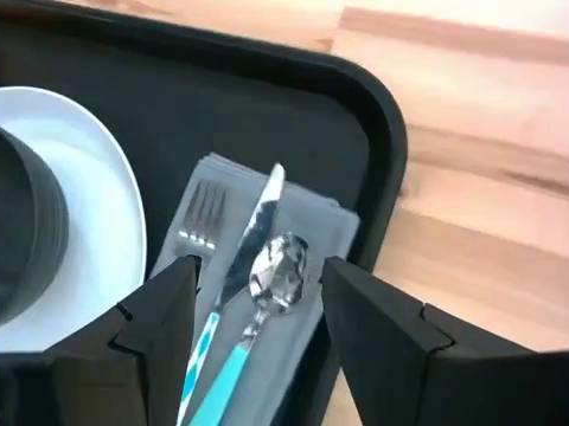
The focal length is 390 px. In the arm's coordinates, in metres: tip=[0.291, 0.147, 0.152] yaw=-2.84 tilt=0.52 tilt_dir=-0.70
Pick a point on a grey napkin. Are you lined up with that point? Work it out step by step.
Grey napkin: pixel (327, 225)
Going straight down, the gripper lands at: (318, 257)
Offset right in the picture ≈ 0.008 m
Offset up in the picture ≈ 0.022 m
Picture right, in the arm's axes = (cos(yaw), sin(yaw)) = (cos(-2.84), sin(-2.84)) = (-0.955, -0.297)
Picture up, in the arm's axes = (-sin(yaw), cos(yaw)) = (0.297, -0.955)
Move = offset right × picture right + offset up × picture up = 0.008 × (-0.955, -0.297) + 0.022 × (0.297, -0.955) = (-0.001, -0.023) m
New position = tip + move = (0.291, 0.147) + (-0.001, -0.023) = (0.290, 0.124) m
Distance to move = √((-0.001)² + (-0.023)²) = 0.023 m
Lined up (within 0.02 m)? 0.023 ≥ 0.02, so no
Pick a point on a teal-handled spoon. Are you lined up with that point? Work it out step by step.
Teal-handled spoon: pixel (270, 266)
Going straight down, the gripper lands at: (318, 257)
Offset right in the picture ≈ -0.029 m
Offset up in the picture ≈ -0.006 m
Picture right, in the arm's axes = (cos(yaw), sin(yaw)) = (cos(-2.84), sin(-2.84)) = (-0.955, -0.297)
Picture up, in the arm's axes = (-sin(yaw), cos(yaw)) = (0.297, -0.955)
Move = offset right × picture right + offset up × picture up = -0.029 × (-0.955, -0.297) + (-0.006) × (0.297, -0.955) = (0.026, 0.014) m
New position = tip + move = (0.291, 0.147) + (0.026, 0.014) = (0.317, 0.161) m
Distance to move = √(0.026² + 0.014²) = 0.030 m
Lined up (within 0.02 m)? 0.030 ≥ 0.02, so no
